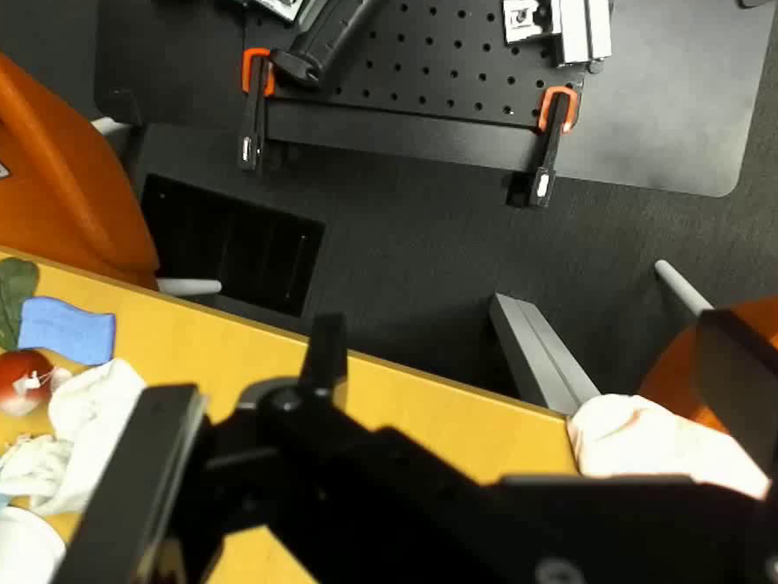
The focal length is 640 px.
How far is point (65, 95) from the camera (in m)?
1.56
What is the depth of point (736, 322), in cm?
15.1
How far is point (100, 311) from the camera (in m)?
0.80
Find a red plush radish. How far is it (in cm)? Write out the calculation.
Pixel: (15, 375)
Endpoints: (0, 355), (37, 406)
Size in the image = sqrt((37 - 0)^2 + (406 - 355)^2) = 63 px
Real size ≈ 7.5 cm
Depth = focal length * real size / size in the image = 640 * 7.5 / 63 = 76.2 cm
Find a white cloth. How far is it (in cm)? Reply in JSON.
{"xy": [50, 467], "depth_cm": 80.1}
